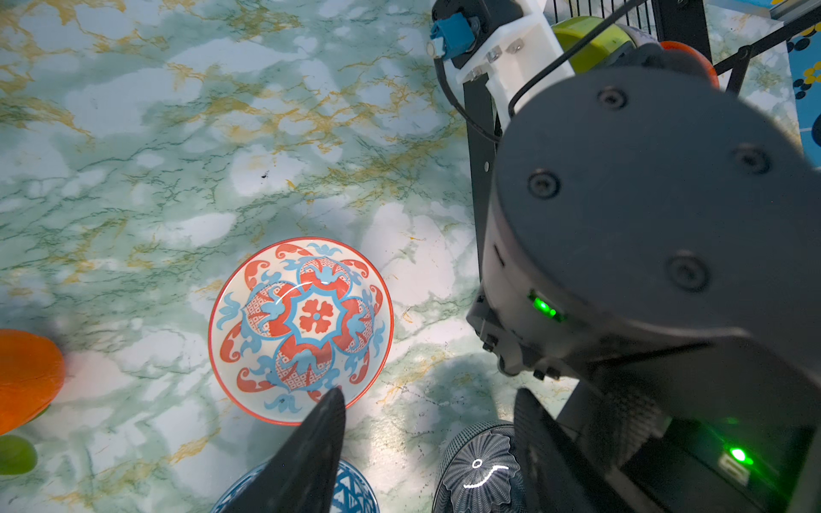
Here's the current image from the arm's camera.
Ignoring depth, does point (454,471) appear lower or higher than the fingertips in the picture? lower
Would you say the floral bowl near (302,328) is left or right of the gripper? left
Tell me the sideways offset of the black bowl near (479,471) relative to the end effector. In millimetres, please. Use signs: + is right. 53
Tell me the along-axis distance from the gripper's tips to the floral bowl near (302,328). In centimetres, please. 12.8
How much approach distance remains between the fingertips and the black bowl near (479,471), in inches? 3.4
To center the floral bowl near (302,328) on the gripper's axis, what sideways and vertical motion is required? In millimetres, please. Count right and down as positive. -105, 88
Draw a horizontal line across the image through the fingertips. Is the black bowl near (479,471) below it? yes
